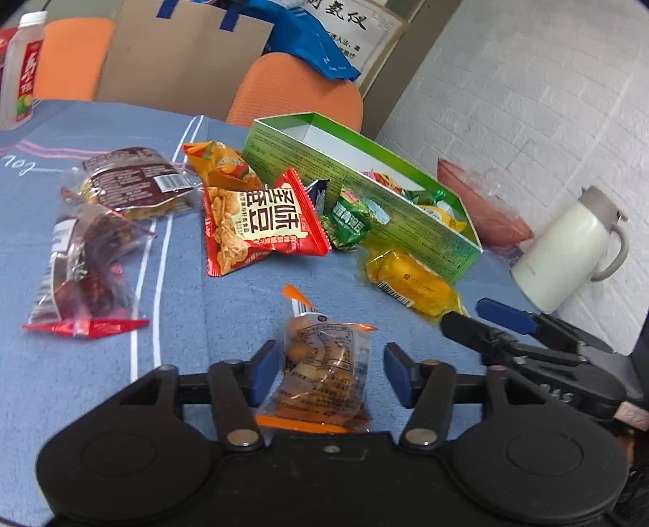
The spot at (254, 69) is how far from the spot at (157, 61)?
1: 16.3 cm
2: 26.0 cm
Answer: 2: 26.0 cm
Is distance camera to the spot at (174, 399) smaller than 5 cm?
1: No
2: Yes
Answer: 1: No
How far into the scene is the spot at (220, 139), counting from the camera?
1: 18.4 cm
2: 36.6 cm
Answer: 2: 36.6 cm
